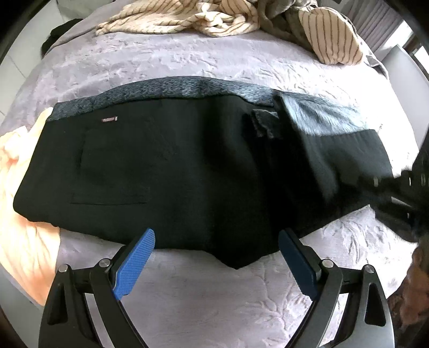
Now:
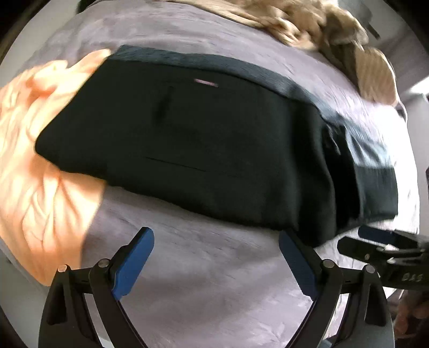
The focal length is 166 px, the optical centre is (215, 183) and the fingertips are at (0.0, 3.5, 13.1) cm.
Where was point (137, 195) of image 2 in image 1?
[75, 232]
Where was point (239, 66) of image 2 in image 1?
[137, 89]
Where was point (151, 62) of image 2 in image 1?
[72, 116]
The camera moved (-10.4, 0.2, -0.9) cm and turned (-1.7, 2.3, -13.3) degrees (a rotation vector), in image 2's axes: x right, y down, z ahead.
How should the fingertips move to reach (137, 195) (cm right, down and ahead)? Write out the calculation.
In image 1: (75, 232)
Lens distortion: too large to triangulate
Depth ≈ 14.6 cm
Right of the camera ≈ -7.5 cm
Down from the camera ≈ 1.1 cm
From the fingertips = (right, down, depth) - fingertips = (-7.5, 1.1, 14.6) - (0.0, 3.5, 13.1) = (-7.5, -2.4, 1.5) cm
Between the fingers? no
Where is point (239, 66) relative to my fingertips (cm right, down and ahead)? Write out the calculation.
In image 1: (137, 89)
Lens distortion: too large to triangulate
Depth ≈ 17.0 cm
Right of the camera ≈ 3.1 cm
Down from the camera ≈ -14.7 cm
From the fingertips = (right, down, depth) - fingertips = (3.1, -14.7, 17.0) - (0.0, 3.5, 13.1) = (3.1, -18.2, 3.9) cm
Between the fingers? no
